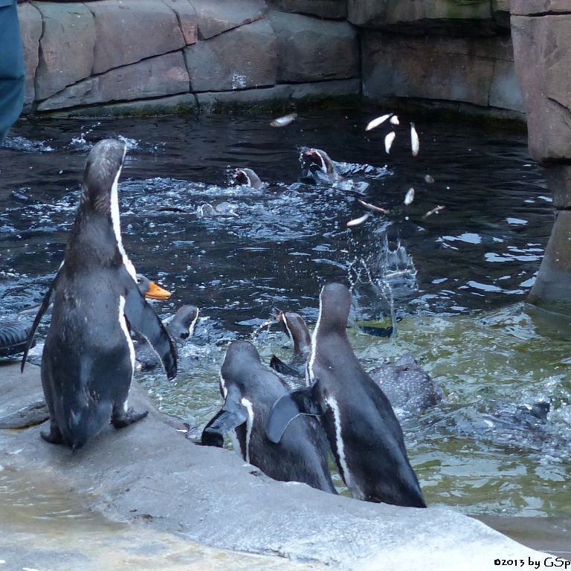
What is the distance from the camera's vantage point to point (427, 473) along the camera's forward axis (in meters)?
7.89

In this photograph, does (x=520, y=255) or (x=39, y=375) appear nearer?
(x=39, y=375)

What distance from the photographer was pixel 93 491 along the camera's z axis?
567 cm

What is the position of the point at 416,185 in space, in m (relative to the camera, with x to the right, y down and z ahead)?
(1.45, -1.11, 19.66)

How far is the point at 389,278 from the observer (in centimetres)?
1416

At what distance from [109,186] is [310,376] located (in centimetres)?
135

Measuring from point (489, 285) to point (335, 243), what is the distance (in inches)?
83.4

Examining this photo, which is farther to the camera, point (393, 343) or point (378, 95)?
point (378, 95)

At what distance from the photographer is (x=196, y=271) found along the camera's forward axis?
566 inches

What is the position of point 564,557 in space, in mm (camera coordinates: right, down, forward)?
(798, 777, 5070)

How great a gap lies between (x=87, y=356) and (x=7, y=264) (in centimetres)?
821

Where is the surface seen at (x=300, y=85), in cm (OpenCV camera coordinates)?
(26, -341, 3033)

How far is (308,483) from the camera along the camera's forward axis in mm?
6461

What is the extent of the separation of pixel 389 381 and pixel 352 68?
2232 centimetres

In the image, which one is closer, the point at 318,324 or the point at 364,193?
the point at 318,324

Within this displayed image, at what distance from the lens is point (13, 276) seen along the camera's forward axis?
45.0 ft

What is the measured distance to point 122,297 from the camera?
6.43 m

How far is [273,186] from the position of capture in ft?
62.1

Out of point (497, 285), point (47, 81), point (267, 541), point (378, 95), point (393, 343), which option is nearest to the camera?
point (267, 541)

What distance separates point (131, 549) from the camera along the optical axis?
4512 millimetres

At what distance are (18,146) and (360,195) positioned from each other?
5563 mm

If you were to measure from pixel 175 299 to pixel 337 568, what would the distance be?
8.95 metres

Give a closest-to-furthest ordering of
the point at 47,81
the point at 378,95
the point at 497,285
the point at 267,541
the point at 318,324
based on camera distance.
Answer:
1. the point at 267,541
2. the point at 318,324
3. the point at 497,285
4. the point at 47,81
5. the point at 378,95
